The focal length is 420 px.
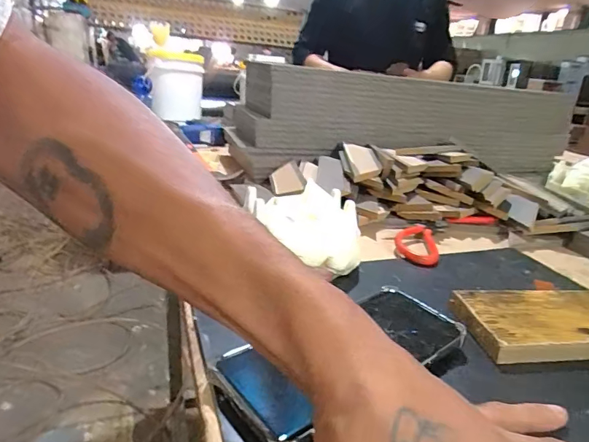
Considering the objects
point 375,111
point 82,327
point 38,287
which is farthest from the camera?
point 38,287

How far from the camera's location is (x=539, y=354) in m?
0.287

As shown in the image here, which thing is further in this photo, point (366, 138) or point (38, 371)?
point (38, 371)

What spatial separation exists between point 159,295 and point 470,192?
1557mm

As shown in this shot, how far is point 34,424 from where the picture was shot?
125.8 cm

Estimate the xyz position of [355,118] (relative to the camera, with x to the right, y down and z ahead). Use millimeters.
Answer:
(106, -177, 722)

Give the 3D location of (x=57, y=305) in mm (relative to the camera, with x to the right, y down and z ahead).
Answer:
(-949, 340, 1803)

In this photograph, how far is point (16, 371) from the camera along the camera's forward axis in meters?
1.470

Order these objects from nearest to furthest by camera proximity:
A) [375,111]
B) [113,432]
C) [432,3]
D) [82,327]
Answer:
1. [375,111]
2. [432,3]
3. [113,432]
4. [82,327]

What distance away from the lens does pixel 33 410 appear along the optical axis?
1.340m

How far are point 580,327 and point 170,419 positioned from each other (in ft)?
4.113

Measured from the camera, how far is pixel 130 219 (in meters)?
0.203

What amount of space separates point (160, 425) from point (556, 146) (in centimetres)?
128.0

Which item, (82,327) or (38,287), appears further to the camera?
(38,287)

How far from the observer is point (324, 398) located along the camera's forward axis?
15.2 centimetres

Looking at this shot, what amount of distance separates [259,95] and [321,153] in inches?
5.66

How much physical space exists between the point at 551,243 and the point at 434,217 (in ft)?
0.515

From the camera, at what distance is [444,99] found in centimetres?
75.4

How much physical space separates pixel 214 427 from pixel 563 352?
0.243m

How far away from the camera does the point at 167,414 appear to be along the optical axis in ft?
4.302

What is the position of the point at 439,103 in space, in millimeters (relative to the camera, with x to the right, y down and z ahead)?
(267, -215, 751)

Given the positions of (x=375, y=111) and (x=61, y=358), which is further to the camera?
(x=61, y=358)

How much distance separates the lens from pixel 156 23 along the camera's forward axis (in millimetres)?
2548
